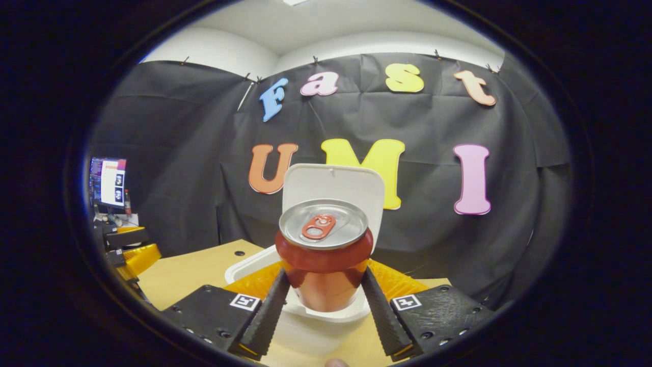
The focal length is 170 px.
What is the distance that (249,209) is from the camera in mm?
873

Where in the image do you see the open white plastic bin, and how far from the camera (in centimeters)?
(254,265), 22.9 centimeters

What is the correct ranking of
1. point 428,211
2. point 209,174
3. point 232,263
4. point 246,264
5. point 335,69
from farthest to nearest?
1. point 209,174
2. point 335,69
3. point 232,263
4. point 428,211
5. point 246,264

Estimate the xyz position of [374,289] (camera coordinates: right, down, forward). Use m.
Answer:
(0.031, 0.077, 0.087)

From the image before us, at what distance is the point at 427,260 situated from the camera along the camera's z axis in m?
0.512

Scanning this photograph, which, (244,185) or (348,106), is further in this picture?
(244,185)

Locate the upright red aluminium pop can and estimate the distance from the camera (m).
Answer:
[323,255], 0.083 m

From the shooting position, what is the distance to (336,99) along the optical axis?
0.702 metres

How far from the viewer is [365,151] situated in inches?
24.95

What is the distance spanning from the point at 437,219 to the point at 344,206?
565mm

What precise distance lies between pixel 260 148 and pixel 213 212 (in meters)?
0.634

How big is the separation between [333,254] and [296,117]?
874 mm

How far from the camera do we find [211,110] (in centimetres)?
82.8

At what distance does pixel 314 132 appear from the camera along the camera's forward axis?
0.738m

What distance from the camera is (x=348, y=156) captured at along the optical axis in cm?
66.1

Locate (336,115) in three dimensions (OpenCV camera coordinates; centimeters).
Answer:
(3.8, -39.6, 69.3)

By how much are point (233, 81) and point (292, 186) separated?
1.403 metres

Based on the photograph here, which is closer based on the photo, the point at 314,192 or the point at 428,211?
the point at 314,192

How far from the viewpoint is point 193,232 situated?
806mm
